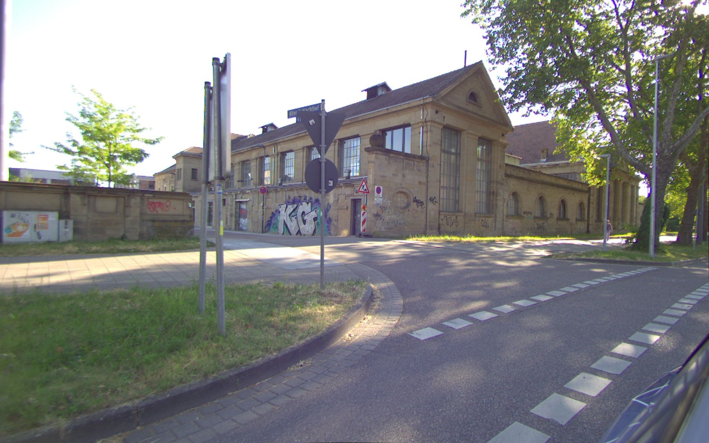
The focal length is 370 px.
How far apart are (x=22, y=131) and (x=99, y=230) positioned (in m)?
9.68

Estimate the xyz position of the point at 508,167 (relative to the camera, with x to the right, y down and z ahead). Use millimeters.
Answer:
(12166, -3674, 28122)

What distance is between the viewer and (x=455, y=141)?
23.8 meters

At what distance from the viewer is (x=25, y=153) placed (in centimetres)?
2029

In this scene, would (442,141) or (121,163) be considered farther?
(442,141)

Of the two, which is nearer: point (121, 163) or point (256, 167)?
point (121, 163)

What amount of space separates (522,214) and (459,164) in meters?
8.90

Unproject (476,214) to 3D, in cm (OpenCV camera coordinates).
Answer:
(862, -17, 2499)

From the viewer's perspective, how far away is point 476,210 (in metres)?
25.0

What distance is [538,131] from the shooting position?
5186 centimetres

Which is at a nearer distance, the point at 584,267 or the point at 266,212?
the point at 584,267

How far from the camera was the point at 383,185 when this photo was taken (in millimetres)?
19014

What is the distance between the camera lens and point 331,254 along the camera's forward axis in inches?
431

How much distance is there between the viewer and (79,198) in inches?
428

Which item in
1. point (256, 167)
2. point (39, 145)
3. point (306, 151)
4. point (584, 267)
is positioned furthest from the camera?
point (256, 167)

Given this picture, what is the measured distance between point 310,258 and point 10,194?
8340 mm

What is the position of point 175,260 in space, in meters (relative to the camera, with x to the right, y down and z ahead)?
(-4.02, 0.96, 8.44)

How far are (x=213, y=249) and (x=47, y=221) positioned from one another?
4.54m

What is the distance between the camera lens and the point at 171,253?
9161 millimetres

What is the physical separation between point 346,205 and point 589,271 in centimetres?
1284

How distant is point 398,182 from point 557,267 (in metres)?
10.3

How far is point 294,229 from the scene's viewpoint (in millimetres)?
24984

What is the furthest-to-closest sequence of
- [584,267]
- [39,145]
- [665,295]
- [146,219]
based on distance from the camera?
[39,145], [146,219], [584,267], [665,295]
